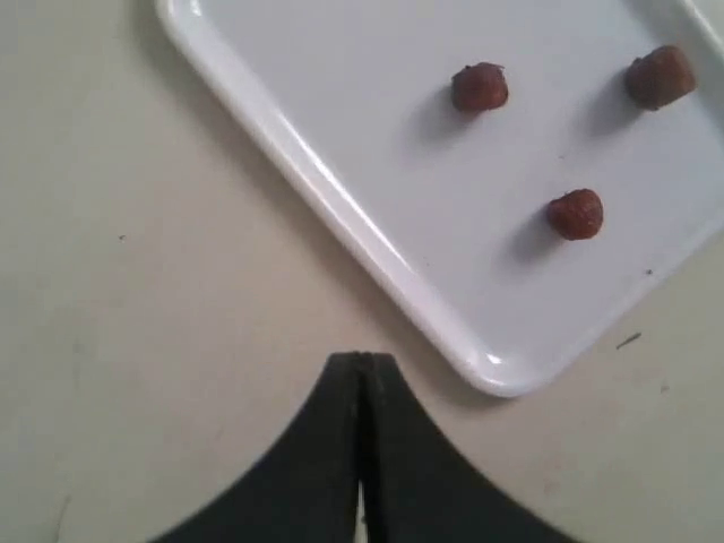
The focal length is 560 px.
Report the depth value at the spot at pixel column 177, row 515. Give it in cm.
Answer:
That's 26.4 centimeters.
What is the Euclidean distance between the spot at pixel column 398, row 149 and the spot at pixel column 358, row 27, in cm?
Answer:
It's about 5.8 centimeters.
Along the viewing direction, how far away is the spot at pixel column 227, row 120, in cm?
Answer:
It's about 25.2 centimeters away.
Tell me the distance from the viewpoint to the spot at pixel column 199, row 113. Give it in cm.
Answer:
The camera is 25.1 centimeters from the spot at pixel column 199, row 113.
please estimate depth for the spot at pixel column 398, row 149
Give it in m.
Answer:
The camera is 0.260 meters from the spot at pixel column 398, row 149.
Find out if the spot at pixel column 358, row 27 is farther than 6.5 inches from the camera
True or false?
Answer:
true
